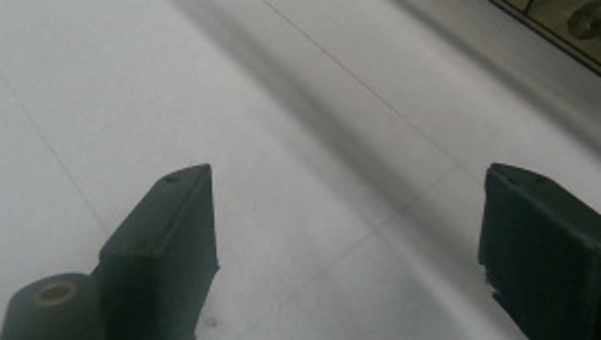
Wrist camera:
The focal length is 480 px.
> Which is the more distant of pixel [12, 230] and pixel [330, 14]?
Probably pixel [330, 14].
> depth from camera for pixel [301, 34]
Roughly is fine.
Roughly 17 centimeters from the viewpoint.
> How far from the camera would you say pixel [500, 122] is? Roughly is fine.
It's about 16 centimeters away.
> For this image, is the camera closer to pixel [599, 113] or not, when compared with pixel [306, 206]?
no
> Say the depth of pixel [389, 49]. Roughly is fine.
About 17 centimeters.
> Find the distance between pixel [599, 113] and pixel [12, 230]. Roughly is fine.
About 18 centimeters.
